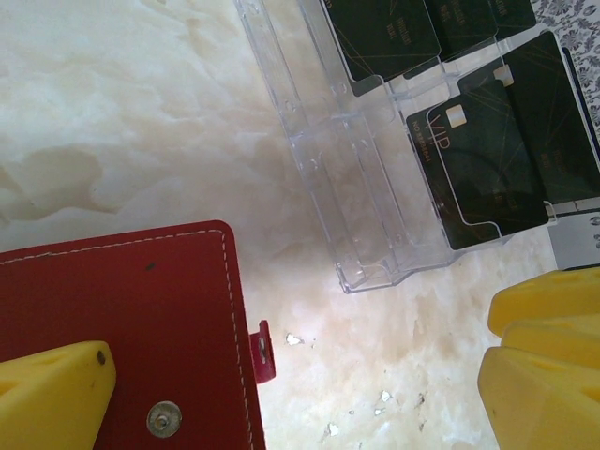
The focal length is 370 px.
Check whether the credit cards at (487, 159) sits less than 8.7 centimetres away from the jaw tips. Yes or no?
No.
